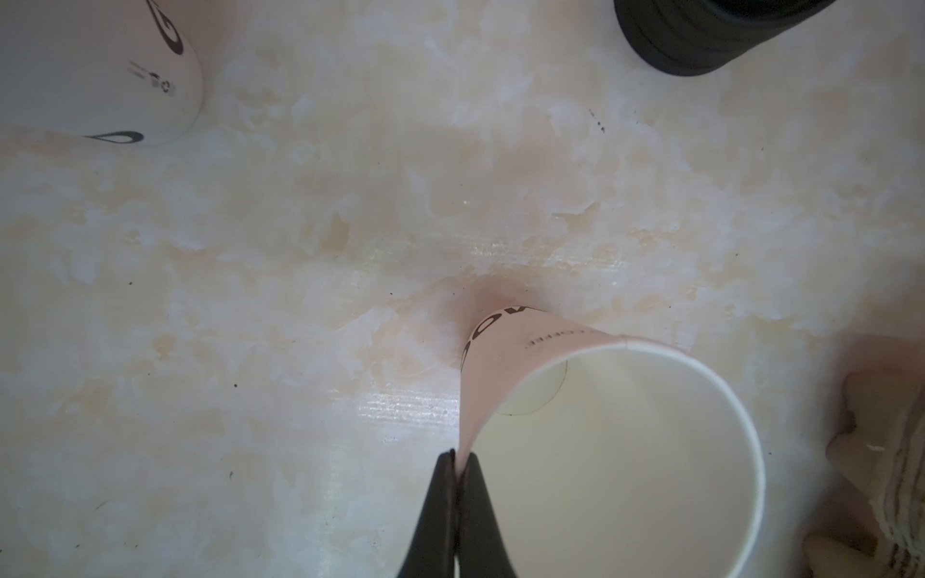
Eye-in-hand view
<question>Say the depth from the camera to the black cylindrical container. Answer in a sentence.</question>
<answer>Looking through the camera, the black cylindrical container is about 15.1 cm away.</answer>
